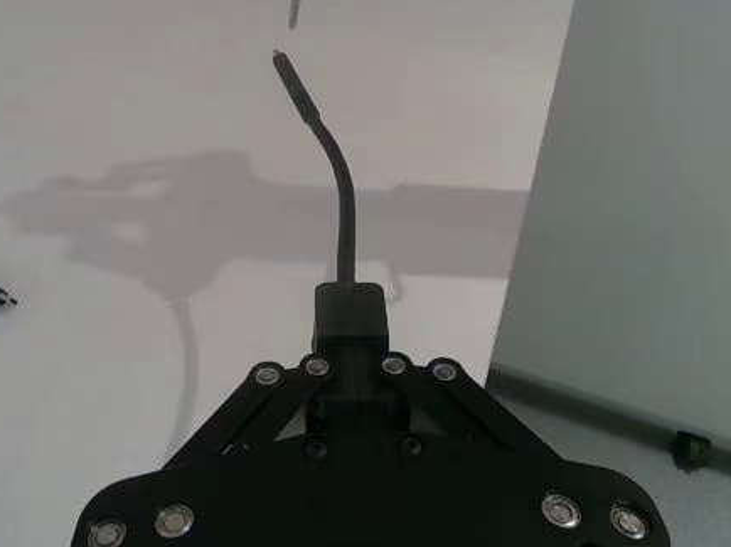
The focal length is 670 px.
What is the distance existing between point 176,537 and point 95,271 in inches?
10.38

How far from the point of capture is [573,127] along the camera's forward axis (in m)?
0.821

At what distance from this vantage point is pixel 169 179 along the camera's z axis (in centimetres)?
39.2

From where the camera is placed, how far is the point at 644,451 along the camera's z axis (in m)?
1.192

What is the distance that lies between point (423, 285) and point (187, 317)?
12.4cm

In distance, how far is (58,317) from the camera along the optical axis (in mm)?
312

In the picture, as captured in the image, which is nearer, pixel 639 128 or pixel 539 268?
pixel 639 128

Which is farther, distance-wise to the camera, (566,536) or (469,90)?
(469,90)

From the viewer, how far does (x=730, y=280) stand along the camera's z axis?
35.82 inches

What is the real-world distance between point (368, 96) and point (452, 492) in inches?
16.03

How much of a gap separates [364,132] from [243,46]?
0.145 m

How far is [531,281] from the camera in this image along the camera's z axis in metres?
1.015

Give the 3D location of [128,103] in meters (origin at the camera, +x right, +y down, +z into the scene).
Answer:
(-0.164, -0.118, 0.444)

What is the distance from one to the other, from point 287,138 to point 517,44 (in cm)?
23.6

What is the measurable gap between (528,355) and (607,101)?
480 mm

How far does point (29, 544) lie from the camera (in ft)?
0.795

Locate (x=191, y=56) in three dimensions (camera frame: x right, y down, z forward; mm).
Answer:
(-135, -169, 498)

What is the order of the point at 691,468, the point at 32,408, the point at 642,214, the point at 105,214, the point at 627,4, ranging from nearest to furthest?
the point at 32,408
the point at 105,214
the point at 627,4
the point at 642,214
the point at 691,468

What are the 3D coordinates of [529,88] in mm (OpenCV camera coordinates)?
(125, -141, 504)

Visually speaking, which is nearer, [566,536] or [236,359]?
[566,536]

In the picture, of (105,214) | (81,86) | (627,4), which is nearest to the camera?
(105,214)

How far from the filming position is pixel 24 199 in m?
0.360

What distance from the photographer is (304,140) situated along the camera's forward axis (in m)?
0.435
